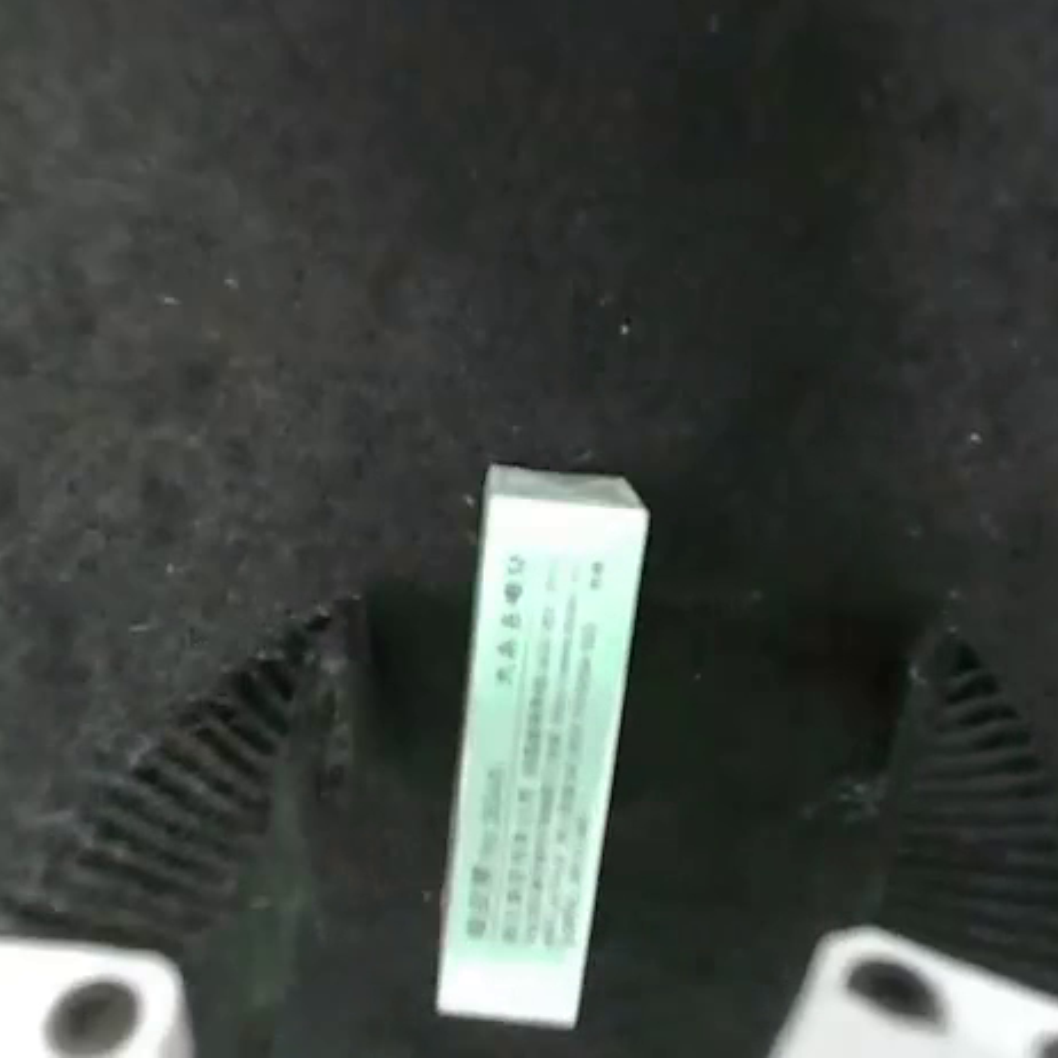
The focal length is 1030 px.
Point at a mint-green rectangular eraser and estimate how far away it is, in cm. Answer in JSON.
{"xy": [539, 749], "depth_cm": 11.3}
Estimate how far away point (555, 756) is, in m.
0.11
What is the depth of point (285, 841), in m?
0.10
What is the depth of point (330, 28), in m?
0.12
